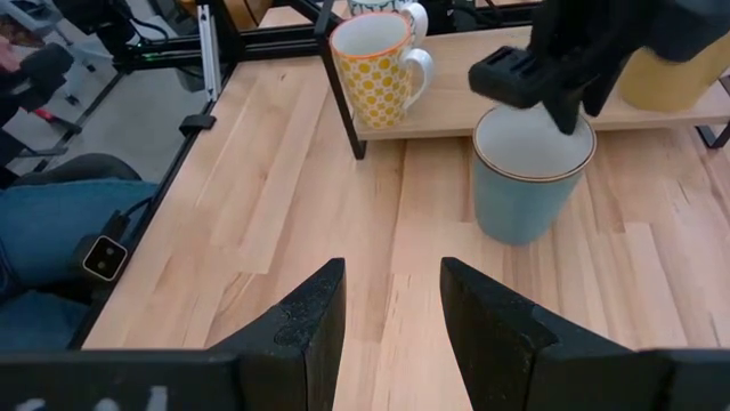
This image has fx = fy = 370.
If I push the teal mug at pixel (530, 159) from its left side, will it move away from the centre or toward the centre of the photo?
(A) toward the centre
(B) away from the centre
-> (B) away from the centre
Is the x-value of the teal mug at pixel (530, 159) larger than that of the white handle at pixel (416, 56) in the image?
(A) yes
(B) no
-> (A) yes
